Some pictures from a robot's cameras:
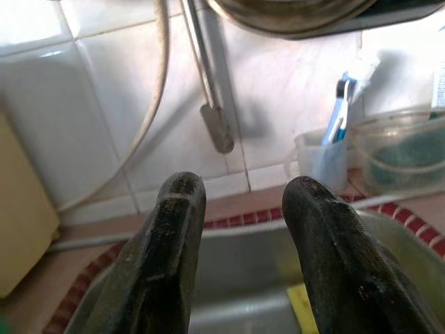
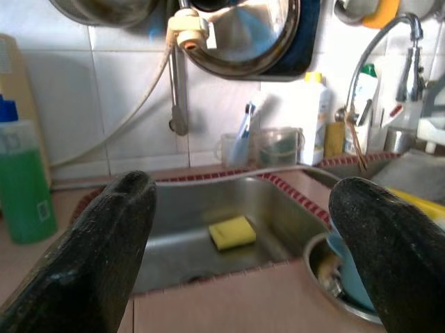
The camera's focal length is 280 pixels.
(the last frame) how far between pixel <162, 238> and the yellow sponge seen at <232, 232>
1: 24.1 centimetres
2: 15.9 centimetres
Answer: 2
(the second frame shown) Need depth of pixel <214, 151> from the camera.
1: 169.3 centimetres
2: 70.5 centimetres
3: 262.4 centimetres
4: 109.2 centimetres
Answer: 2
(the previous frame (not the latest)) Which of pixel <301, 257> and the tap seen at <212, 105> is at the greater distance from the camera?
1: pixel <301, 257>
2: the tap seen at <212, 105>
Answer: 2
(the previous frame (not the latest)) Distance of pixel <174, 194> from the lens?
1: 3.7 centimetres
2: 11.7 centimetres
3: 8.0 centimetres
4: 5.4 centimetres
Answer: 3
